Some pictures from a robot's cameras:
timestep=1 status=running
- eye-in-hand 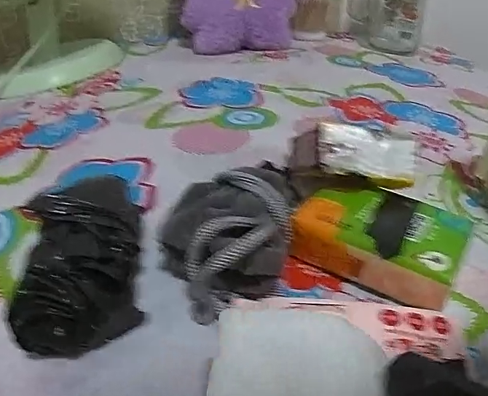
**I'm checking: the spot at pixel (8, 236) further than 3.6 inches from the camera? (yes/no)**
Yes

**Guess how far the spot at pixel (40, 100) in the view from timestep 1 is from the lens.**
16.5 inches

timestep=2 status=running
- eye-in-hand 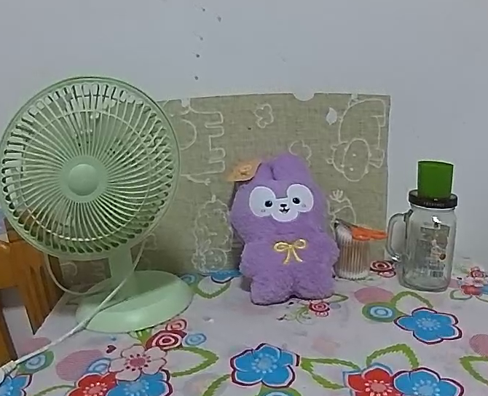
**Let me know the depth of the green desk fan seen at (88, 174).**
18.2 inches

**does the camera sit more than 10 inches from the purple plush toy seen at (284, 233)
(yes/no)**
Yes

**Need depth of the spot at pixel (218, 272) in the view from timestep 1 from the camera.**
6.6 inches

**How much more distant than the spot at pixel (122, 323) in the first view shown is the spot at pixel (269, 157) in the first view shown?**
4.9 inches

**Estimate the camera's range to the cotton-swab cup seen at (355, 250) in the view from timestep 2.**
25.5 inches

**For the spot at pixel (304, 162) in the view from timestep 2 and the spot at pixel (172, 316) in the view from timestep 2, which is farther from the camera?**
The spot at pixel (304, 162) in the view from timestep 2

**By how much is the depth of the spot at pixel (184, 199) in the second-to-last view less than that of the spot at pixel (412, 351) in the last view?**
10.3 inches

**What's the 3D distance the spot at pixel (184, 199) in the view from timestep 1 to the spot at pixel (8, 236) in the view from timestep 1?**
4.4 inches

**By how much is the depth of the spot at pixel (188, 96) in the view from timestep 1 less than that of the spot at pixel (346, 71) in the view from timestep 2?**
11.3 inches

